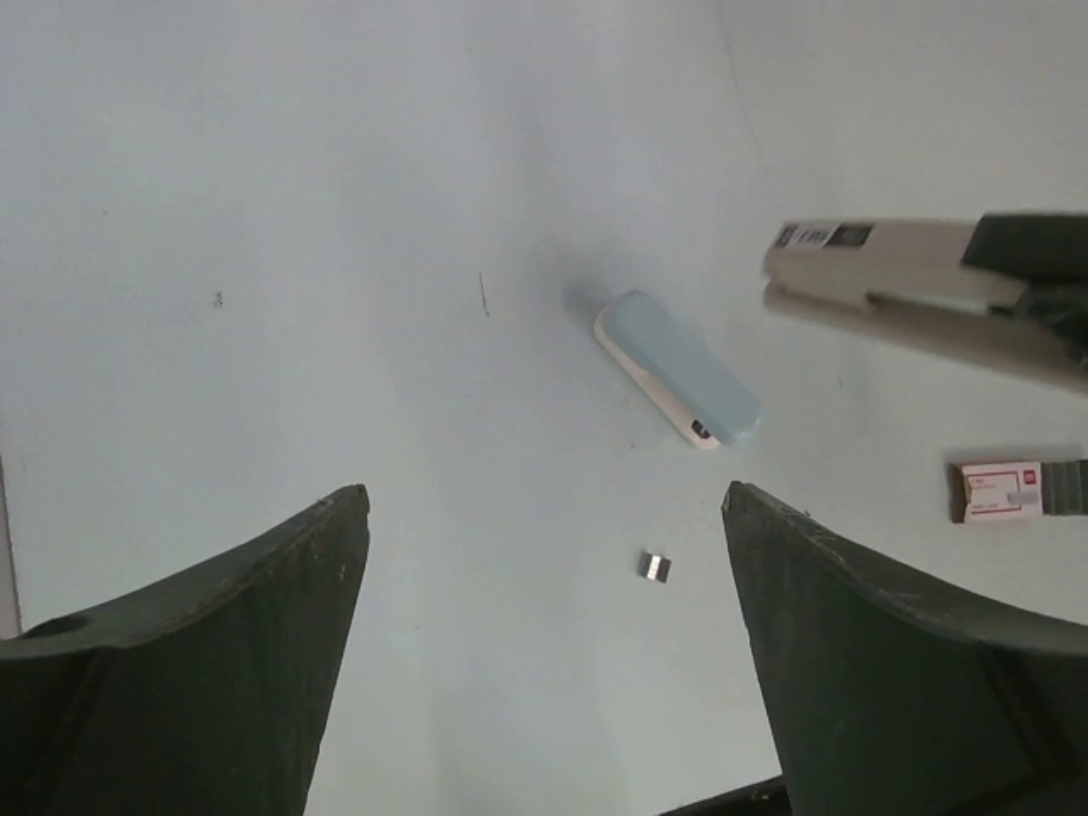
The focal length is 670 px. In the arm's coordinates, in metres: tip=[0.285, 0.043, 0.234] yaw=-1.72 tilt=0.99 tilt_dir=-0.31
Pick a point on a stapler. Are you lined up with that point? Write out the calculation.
Stapler: at (893, 286)
Where the gripper would land if lowered straight down: (452, 481)
Offset right in the picture ≈ 0.159 m
Offset up in the picture ≈ 0.077 m
Picture right, in the arm's axes = (cos(yaw), sin(yaw)) = (cos(-1.72), sin(-1.72)) = (-0.149, -0.989)
Picture up, in the arm's axes = (-sin(yaw), cos(yaw)) = (0.989, -0.149)
Move = offset right * picture right + offset up * picture up = 0.159 * (-0.149, -0.989) + 0.077 * (0.989, -0.149) = (0.052, -0.169) m
Goal = tip + move = (0.285, 0.043) + (0.052, -0.169) = (0.337, -0.126) m
Distance to move = sqrt(0.052^2 + (-0.169)^2) = 0.177 m
Lined up (within 0.02 m)? 0.177 >= 0.02, so no
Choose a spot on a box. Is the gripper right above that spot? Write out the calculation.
Box: at (1000, 490)
Where the gripper would land if lowered straight down: (452, 481)
Offset right in the picture ≈ 0.372 m
Offset up in the picture ≈ -0.012 m
Picture right, in the arm's axes = (cos(yaw), sin(yaw)) = (cos(-1.72), sin(-1.72)) = (-0.149, -0.989)
Picture up, in the arm's axes = (-sin(yaw), cos(yaw)) = (0.989, -0.149)
Move = offset right * picture right + offset up * picture up = 0.372 * (-0.149, -0.989) + (-0.012) * (0.989, -0.149) = (-0.067, -0.366) m
Goal = tip + move = (0.285, 0.043) + (-0.067, -0.366) = (0.218, -0.323) m
Distance to move = sqrt((-0.067)^2 + (-0.366)^2) = 0.372 m
Lined up (within 0.02 m)? 0.372 >= 0.02, so no
